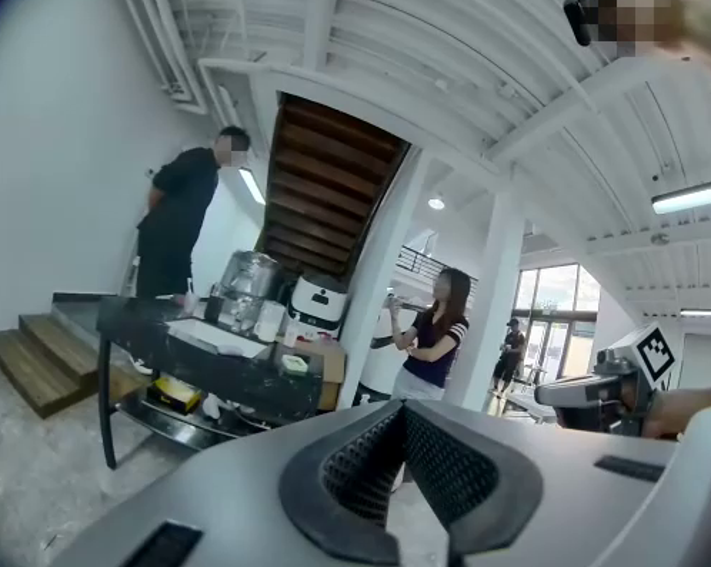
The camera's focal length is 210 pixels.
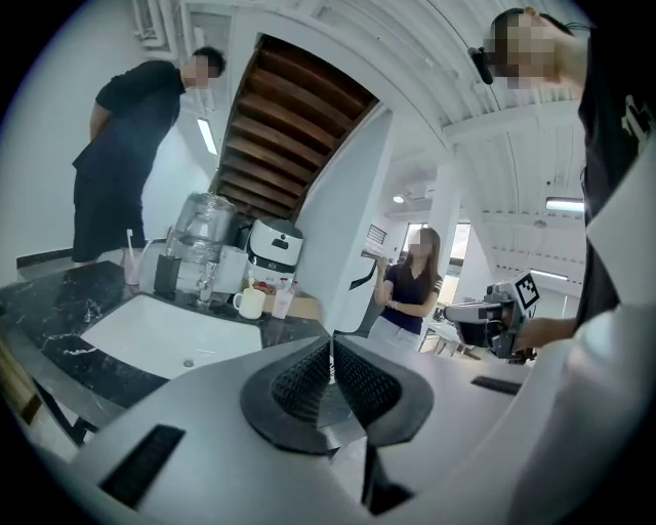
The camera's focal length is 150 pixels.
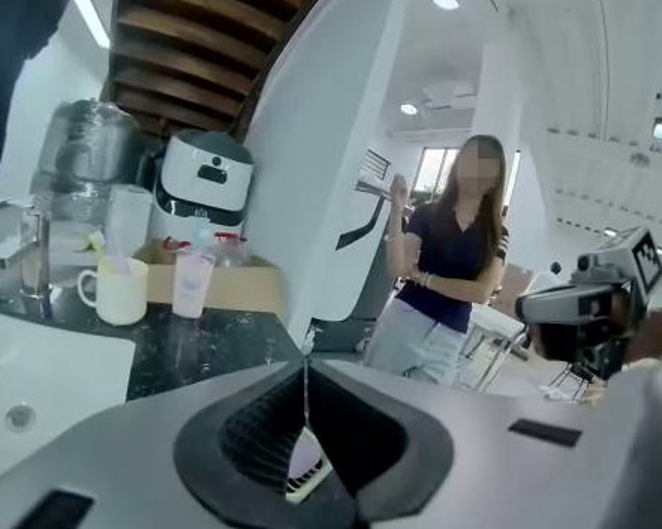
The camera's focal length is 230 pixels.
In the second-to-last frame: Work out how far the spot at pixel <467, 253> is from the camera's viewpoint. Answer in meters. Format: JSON {"answer_m": 4.98}
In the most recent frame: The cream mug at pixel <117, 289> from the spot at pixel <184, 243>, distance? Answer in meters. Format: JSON {"answer_m": 0.89}
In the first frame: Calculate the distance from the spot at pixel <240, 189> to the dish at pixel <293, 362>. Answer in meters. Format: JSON {"answer_m": 4.31}
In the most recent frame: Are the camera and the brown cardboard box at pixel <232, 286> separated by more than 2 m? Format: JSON {"answer": false}
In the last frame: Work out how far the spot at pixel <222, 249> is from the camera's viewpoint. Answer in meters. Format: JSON {"answer_m": 1.07}
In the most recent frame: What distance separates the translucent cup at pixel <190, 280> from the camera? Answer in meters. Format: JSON {"answer_m": 0.36}
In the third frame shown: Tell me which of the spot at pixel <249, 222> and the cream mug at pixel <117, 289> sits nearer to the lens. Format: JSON {"answer": "cream mug at pixel <117, 289>"}
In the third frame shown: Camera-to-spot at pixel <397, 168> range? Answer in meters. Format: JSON {"answer_m": 6.83}
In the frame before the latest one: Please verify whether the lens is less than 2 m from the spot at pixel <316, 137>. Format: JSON {"answer": true}
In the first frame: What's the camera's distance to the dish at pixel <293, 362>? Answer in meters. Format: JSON {"answer_m": 0.88}
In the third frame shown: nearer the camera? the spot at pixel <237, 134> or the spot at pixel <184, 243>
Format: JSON {"answer": "spot at pixel <184, 243>"}
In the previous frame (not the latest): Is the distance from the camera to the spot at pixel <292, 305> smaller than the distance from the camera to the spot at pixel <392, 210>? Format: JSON {"answer": true}
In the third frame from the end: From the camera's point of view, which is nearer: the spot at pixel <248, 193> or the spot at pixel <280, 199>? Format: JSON {"answer": "spot at pixel <280, 199>"}
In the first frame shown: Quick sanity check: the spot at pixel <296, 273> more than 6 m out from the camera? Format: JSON {"answer": false}
